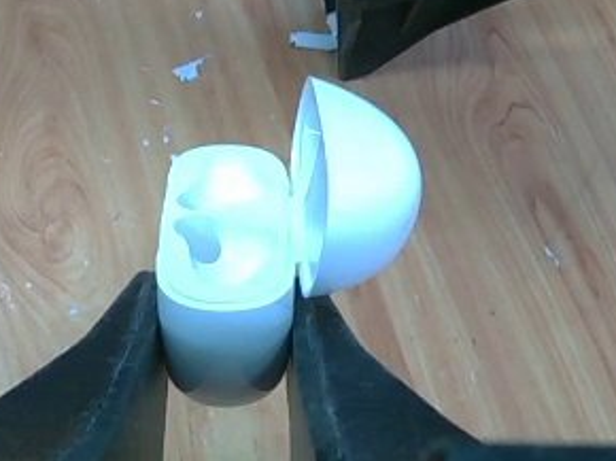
Give the 3D distance separating pixel <372, 168> and pixel <224, 370>. Report lengths in inches. Just the number.
Answer:
1.4
Give the 3D distance separating pixel <351, 357> and pixel <309, 26>. Report lengths in inches. Just the number.
Answer:
10.1
Give the 3D distance separating pixel <194, 30> and pixel <385, 287>. Report lengths in inches. Just the number.
Answer:
4.9
